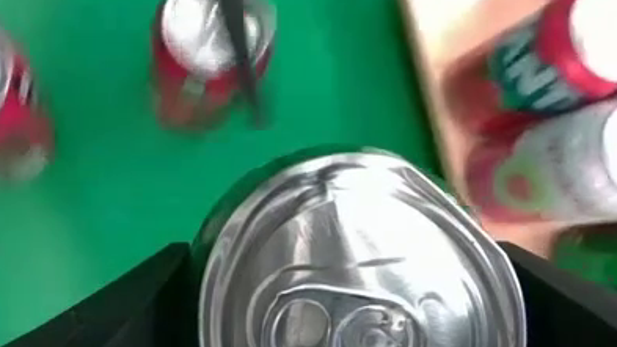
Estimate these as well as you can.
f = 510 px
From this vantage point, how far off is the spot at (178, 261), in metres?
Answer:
Close to 0.092 m.
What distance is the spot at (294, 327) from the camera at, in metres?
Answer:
0.078 m.
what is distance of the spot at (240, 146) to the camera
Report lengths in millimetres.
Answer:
About 378 mm from the camera.
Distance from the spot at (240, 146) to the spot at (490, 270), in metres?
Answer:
My estimate is 0.307 m.
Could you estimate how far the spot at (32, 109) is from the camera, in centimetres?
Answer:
Its depth is about 24.1 cm.
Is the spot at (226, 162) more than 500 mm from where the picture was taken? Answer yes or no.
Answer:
no
